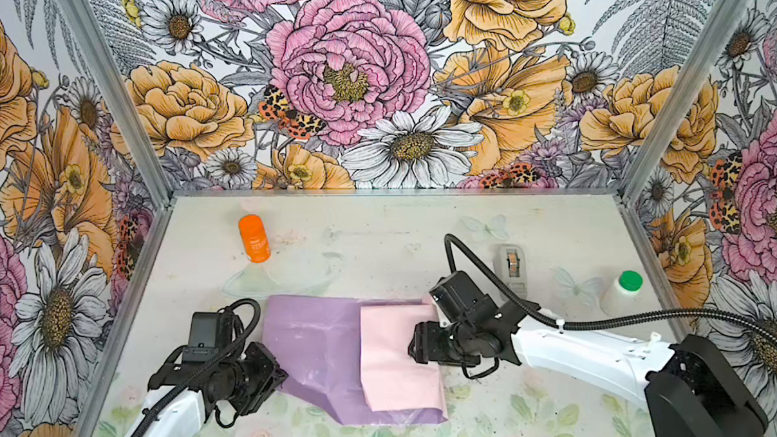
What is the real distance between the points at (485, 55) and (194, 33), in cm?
59.0
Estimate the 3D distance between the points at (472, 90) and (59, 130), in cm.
81.3
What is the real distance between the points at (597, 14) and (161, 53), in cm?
87.0
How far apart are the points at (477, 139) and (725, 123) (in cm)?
49.0
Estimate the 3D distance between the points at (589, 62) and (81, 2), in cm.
100.0
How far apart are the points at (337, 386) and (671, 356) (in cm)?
58.0
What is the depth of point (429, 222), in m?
1.192
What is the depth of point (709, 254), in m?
0.995
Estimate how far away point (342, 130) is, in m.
1.147
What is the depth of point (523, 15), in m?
0.951
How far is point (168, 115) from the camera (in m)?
1.120
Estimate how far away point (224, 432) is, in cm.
86.0
